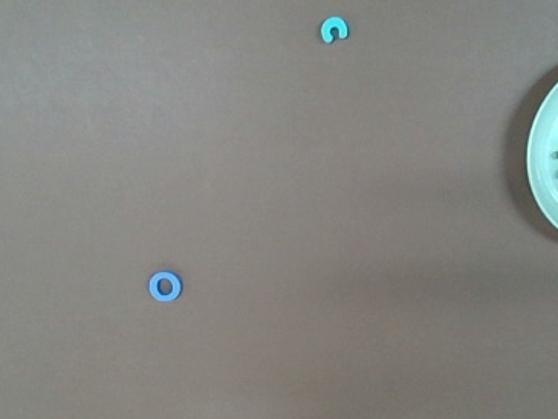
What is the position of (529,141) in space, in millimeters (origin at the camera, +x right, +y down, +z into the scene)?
(243, -65, 576)

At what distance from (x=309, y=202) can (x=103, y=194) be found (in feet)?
0.698

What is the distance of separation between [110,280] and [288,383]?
22.1cm

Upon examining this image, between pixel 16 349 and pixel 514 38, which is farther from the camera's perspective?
pixel 16 349

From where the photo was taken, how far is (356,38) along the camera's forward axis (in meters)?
0.589

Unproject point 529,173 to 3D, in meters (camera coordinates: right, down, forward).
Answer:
(0.245, -0.035, 0.578)

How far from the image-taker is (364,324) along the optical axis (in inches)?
24.80

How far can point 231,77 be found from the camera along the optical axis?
1.954 feet

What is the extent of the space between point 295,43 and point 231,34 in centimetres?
6.3

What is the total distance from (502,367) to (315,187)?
285mm

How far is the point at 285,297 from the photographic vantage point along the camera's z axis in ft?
2.055

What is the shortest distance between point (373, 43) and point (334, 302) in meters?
0.265

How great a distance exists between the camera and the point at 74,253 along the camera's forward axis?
622mm

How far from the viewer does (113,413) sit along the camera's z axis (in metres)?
0.647

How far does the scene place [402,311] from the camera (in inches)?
24.69

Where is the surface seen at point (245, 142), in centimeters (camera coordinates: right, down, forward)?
(-3.4, -6.6, 60.4)

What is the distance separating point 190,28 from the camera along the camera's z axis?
23.20 inches

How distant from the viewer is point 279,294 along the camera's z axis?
62.6 centimetres

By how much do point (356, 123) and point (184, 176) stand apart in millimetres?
183
